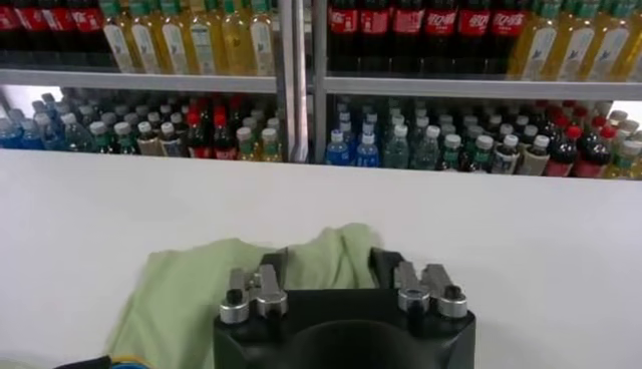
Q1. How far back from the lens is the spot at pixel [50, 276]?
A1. 22.1 cm

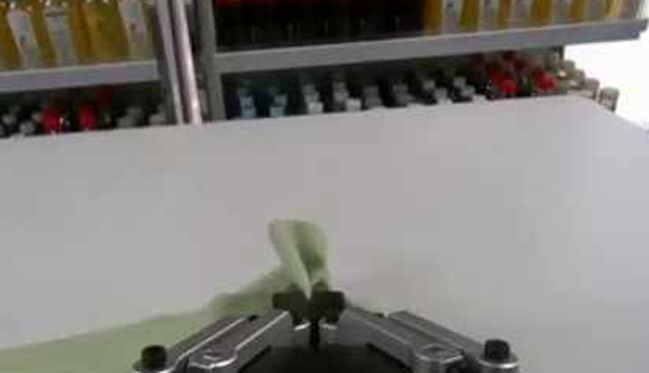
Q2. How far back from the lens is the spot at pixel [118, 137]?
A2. 51.1 cm

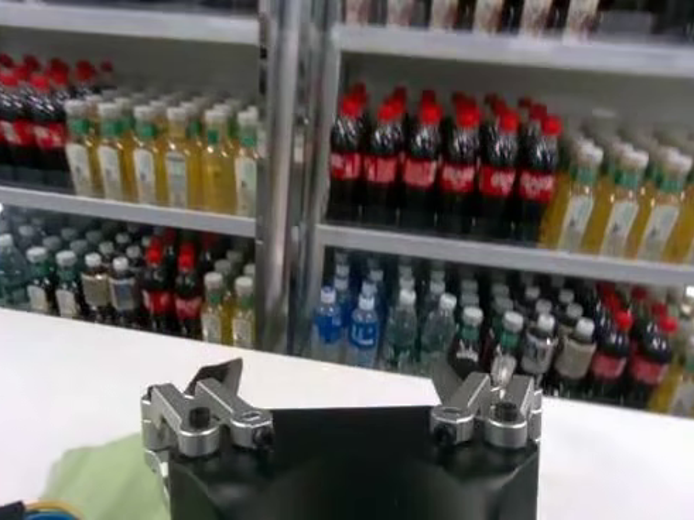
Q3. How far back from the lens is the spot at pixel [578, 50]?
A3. 76.6 cm

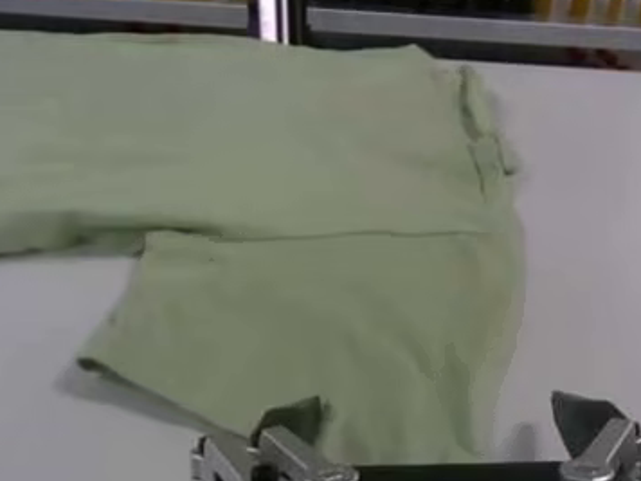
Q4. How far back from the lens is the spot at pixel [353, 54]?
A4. 63.0 cm

